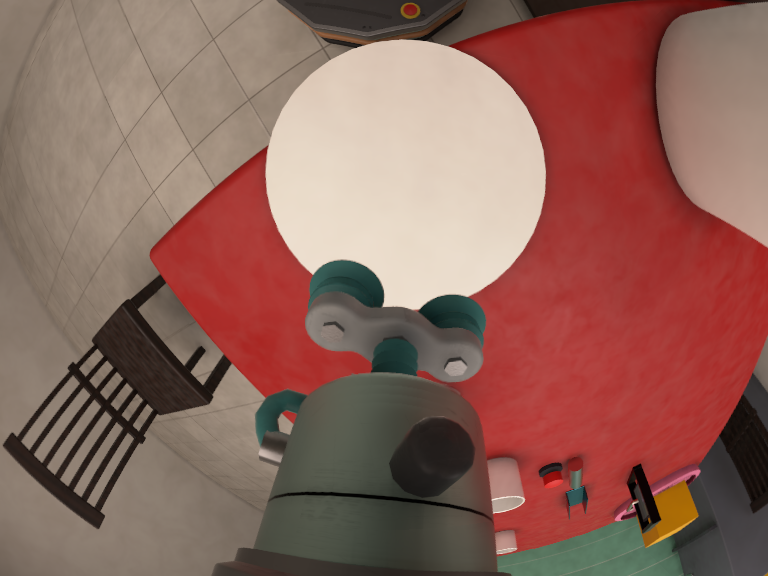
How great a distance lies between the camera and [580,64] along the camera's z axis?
0.644 feet

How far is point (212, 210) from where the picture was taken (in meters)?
0.309

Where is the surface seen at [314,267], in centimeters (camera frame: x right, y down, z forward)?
(-7.3, -2.2, 31.8)

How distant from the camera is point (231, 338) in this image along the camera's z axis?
1.333 ft

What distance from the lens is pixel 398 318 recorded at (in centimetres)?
10.6

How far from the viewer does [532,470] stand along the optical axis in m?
0.542

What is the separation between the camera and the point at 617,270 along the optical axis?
0.980 ft

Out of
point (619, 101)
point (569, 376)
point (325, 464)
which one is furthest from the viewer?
point (569, 376)

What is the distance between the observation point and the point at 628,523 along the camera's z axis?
1.463 m

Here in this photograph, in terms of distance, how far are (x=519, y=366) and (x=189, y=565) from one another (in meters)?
3.889

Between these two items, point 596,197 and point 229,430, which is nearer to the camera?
point 596,197

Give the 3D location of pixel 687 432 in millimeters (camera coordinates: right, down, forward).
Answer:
(848, 404, 489)

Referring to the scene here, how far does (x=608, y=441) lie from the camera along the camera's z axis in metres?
0.485

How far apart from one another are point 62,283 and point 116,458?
1731 millimetres

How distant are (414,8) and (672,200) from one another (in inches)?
26.90

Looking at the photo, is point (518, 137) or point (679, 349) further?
point (679, 349)

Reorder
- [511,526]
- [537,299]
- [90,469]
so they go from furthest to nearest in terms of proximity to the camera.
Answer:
[90,469] → [511,526] → [537,299]

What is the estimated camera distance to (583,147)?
0.239 meters

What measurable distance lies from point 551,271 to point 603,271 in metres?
0.074

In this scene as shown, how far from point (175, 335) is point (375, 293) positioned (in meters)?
1.872

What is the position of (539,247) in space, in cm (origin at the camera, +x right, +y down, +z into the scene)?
(16.6, -4.3, 29.8)

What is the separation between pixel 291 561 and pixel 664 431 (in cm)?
89.4
